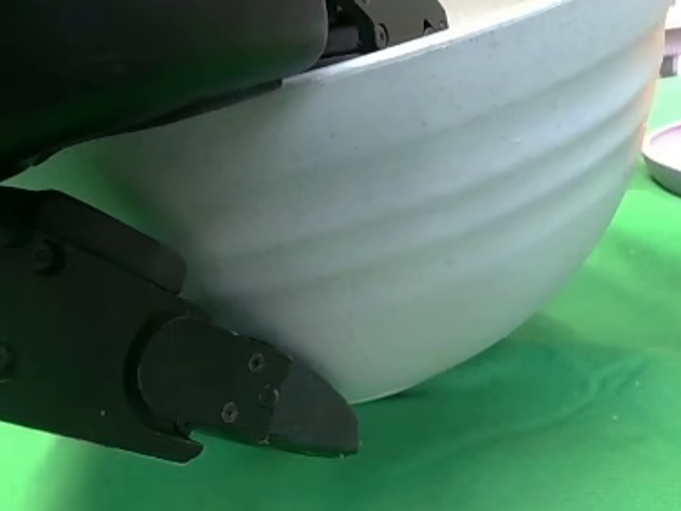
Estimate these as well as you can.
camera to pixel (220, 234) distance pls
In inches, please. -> 4.9 in.
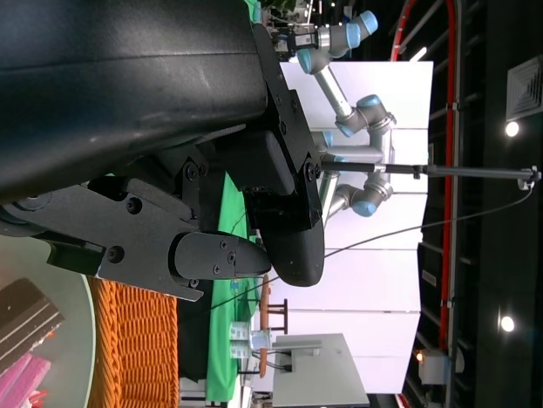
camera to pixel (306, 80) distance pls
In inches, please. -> 80.8 in.
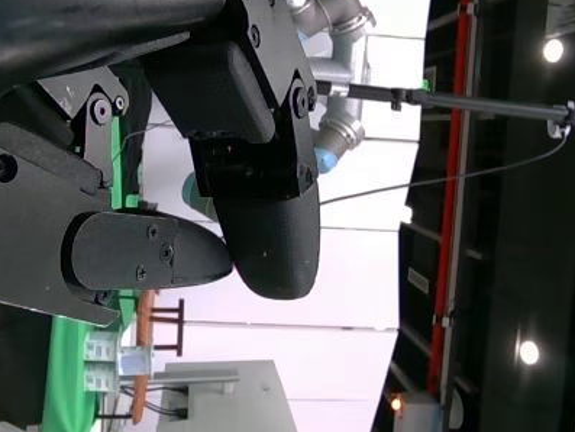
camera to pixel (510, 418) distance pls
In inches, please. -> 170.0 in.
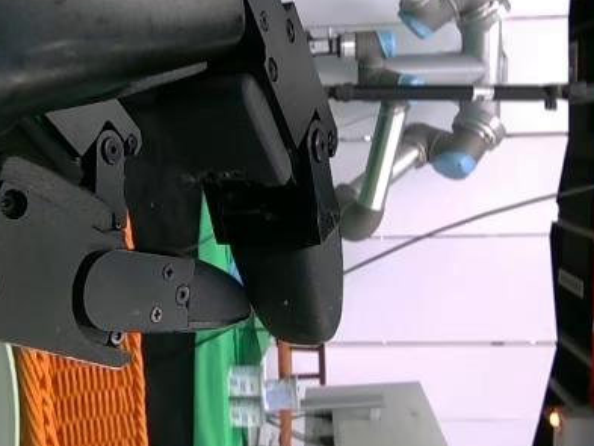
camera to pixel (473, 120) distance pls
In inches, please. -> 70.1 in.
